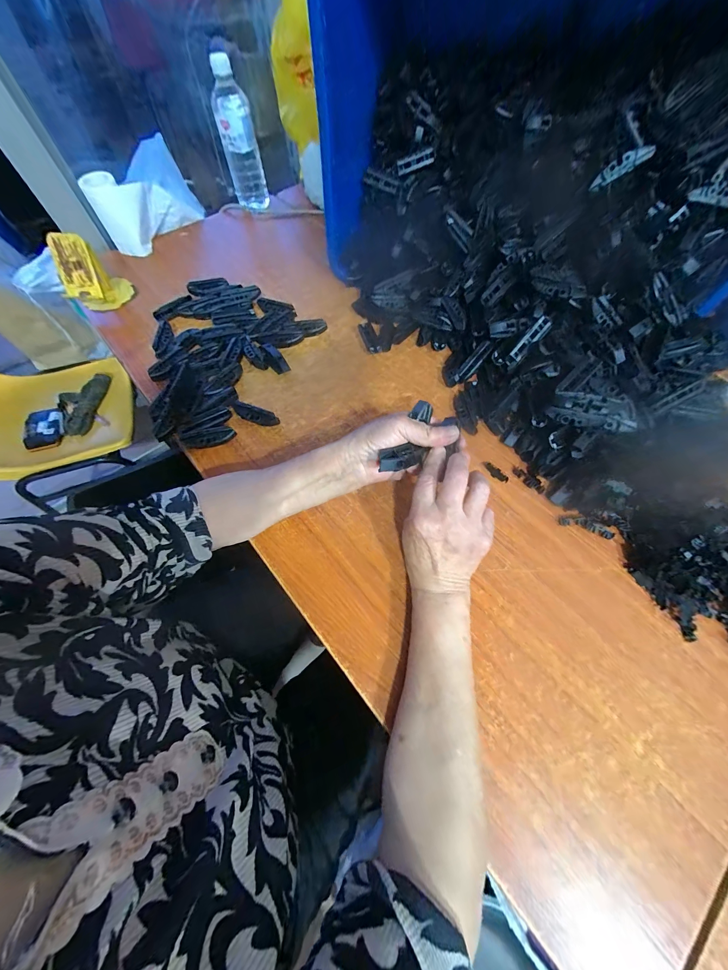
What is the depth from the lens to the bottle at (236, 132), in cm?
63.7
